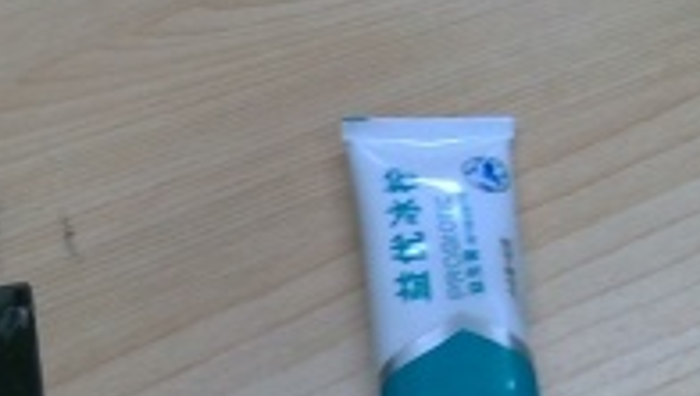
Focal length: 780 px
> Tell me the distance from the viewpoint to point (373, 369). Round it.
approx. 0.19 meters
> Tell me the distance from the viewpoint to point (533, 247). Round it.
approx. 0.20 meters
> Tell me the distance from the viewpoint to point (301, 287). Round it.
approx. 0.20 meters
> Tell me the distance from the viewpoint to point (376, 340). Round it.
approx. 0.18 meters
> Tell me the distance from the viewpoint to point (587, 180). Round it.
approx. 0.21 meters
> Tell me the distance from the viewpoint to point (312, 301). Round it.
approx. 0.20 meters
